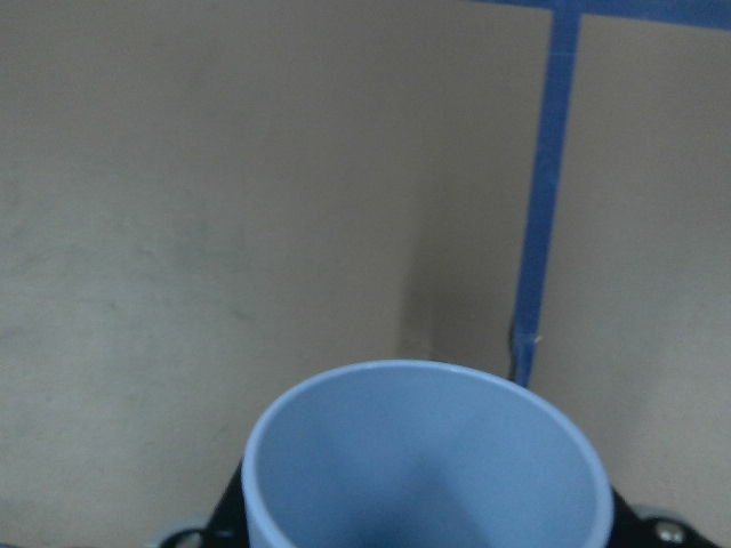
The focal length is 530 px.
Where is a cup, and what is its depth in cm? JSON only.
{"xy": [394, 453], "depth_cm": 14.6}
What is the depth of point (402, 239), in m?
0.197
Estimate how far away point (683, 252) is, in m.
0.197
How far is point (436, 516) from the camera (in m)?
0.146
